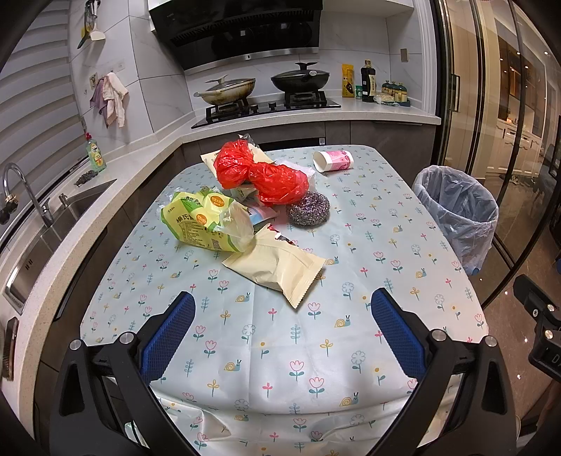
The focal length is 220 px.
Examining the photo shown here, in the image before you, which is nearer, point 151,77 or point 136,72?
point 136,72

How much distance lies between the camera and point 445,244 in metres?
0.287

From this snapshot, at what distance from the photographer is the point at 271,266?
0.280m

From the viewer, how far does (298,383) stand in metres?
0.183

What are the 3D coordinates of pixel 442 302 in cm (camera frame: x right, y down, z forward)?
(21.6, 10.1, 21.6)

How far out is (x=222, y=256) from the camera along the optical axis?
34.7 cm

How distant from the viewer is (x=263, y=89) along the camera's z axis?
4.052ft

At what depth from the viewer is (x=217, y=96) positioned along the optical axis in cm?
92.2

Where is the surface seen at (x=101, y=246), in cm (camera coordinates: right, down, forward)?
(-46.4, 4.7, 41.2)

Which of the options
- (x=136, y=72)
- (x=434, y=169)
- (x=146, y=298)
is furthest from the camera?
(x=136, y=72)

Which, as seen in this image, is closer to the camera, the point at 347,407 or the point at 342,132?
the point at 347,407

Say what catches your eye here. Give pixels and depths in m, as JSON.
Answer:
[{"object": "cream foil snack wrapper", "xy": [276, 268], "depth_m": 0.267}]

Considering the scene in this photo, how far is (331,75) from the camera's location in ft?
3.789

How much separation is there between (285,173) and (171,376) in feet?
1.110

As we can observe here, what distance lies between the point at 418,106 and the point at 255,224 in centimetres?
122.0

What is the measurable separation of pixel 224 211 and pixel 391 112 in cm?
94.9

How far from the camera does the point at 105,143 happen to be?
0.835 metres

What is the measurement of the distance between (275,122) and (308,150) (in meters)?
0.316
